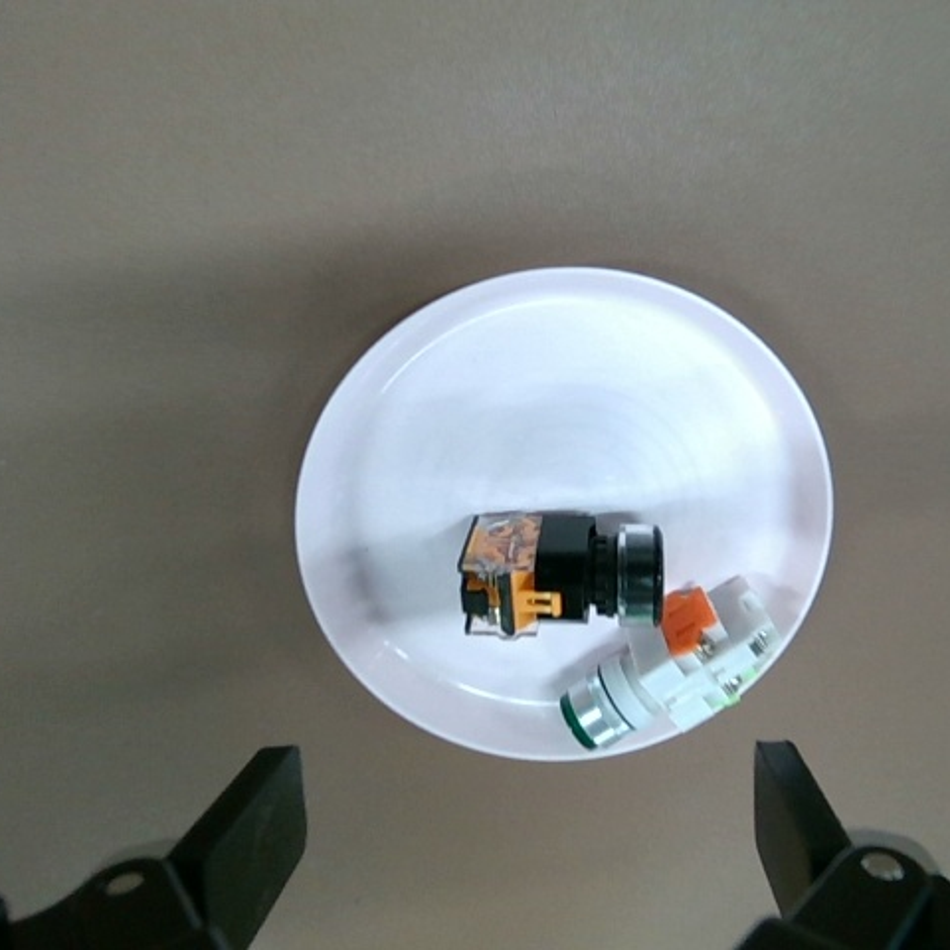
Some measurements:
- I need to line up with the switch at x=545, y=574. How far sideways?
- 1 mm to the right.
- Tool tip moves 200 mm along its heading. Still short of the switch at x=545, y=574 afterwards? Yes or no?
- No.
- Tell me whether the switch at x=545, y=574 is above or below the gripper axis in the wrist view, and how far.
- 19 mm up.
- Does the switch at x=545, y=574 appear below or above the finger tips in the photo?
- Above.
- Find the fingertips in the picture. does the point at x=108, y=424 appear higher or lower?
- Higher.
